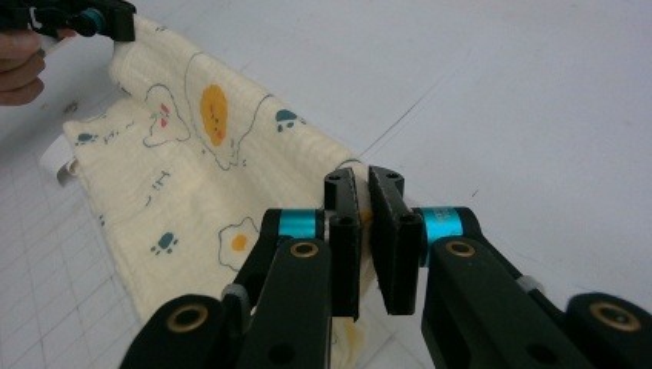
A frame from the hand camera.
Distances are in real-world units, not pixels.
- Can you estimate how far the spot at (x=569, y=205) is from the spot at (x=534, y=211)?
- ~0.5 inches.
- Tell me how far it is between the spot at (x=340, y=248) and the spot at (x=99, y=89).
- ~14.3 inches.
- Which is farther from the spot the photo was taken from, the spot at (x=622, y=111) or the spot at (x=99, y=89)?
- The spot at (x=99, y=89).
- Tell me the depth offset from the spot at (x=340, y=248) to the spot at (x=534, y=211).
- ~2.5 inches.
